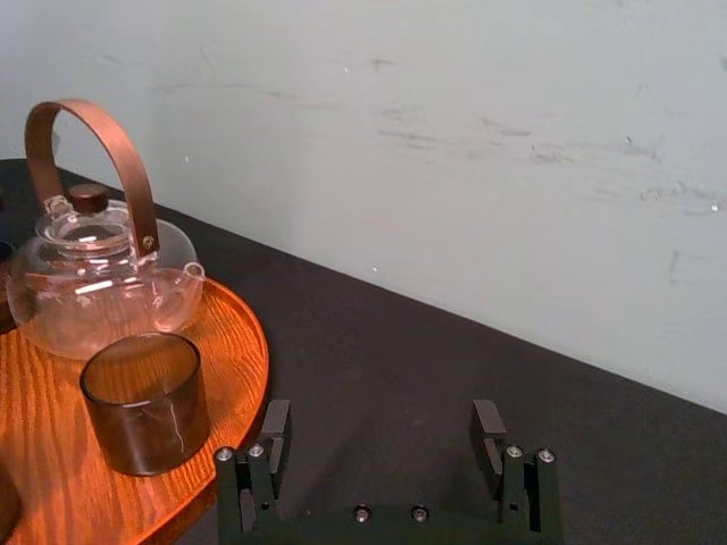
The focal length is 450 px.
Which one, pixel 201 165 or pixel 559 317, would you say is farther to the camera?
pixel 201 165

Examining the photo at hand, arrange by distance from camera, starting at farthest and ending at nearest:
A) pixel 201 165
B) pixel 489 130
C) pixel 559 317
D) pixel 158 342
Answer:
pixel 201 165, pixel 559 317, pixel 489 130, pixel 158 342

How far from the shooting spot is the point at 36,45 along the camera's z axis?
25.83 inches

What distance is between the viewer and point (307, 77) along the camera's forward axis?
0.434 metres

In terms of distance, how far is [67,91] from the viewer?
660mm

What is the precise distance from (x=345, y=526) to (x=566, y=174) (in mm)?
313

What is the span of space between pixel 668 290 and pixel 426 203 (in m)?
0.207

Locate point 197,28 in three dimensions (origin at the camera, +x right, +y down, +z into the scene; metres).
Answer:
(-0.184, -0.273, 0.483)

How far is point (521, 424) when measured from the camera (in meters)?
0.327

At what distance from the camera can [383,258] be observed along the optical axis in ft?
1.545

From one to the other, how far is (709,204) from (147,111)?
615 mm

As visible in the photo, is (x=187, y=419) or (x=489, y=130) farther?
(x=489, y=130)

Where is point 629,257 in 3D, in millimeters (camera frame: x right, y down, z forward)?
(203, -17, 343)

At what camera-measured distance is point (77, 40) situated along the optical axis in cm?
60.0

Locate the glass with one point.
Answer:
(145, 400)

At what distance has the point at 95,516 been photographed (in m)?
0.244

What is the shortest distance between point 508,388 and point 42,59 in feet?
2.590

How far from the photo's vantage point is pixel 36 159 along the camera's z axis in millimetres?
347
